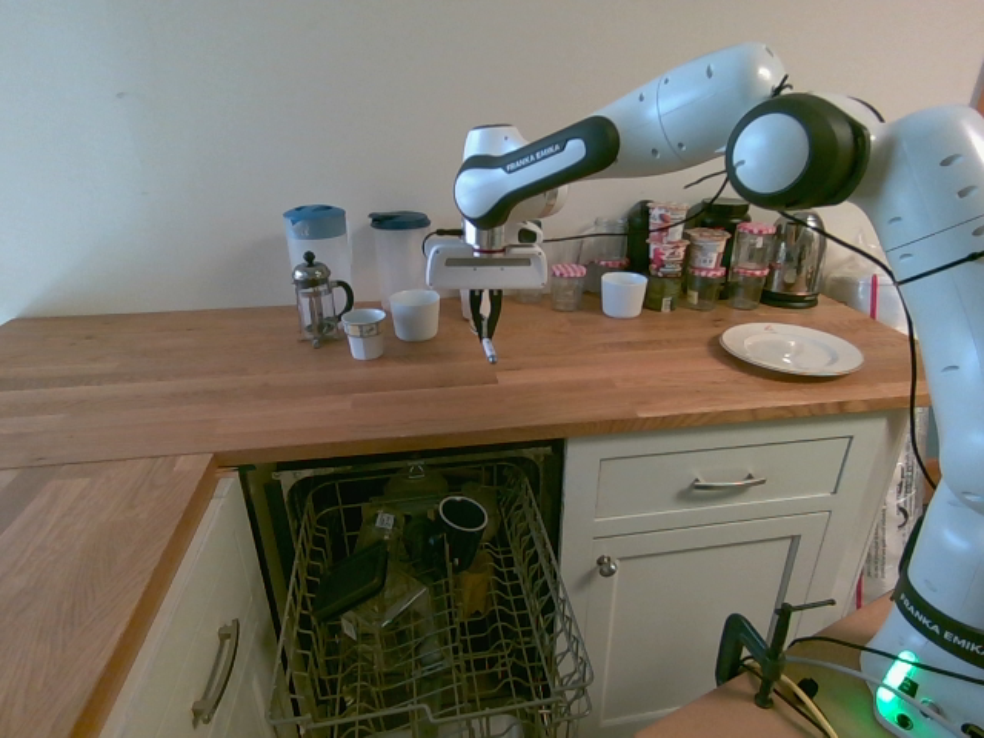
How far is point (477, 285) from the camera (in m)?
1.016
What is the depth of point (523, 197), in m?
0.782
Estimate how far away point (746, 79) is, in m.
0.611
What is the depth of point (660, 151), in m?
0.696
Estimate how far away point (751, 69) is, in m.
0.610
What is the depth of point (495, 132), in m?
0.896
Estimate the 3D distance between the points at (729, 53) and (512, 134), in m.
0.345
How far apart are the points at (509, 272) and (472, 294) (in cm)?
7.2
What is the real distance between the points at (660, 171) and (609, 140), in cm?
7.6
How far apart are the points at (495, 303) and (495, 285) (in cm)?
3.6
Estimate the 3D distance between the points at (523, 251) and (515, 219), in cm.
13.9
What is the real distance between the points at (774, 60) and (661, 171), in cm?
15.7
